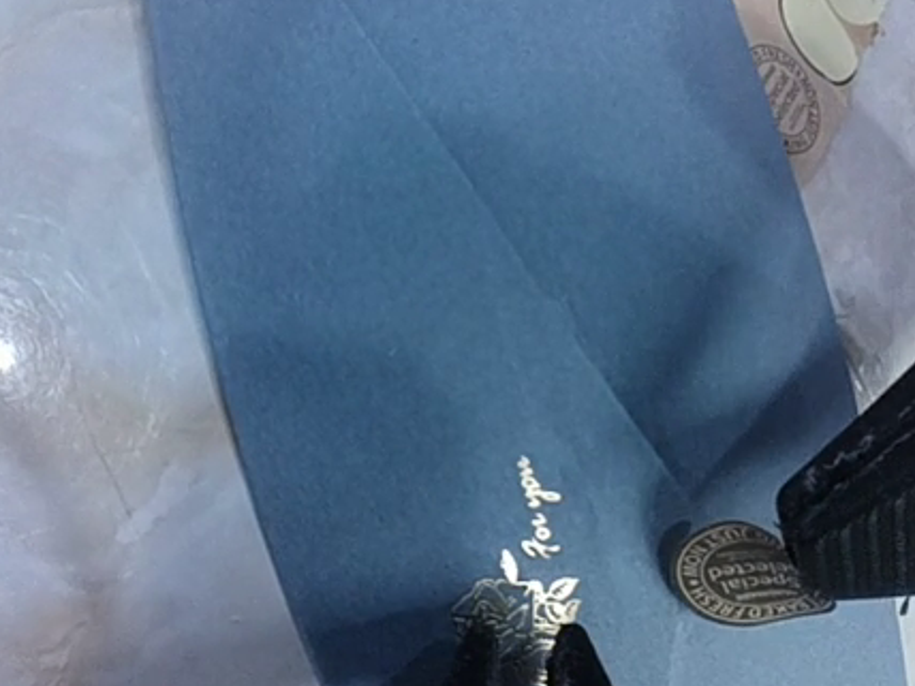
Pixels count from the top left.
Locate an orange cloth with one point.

I'd need a view that shows the orange cloth, and this one doesn't.

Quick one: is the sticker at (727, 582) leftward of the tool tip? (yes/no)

No

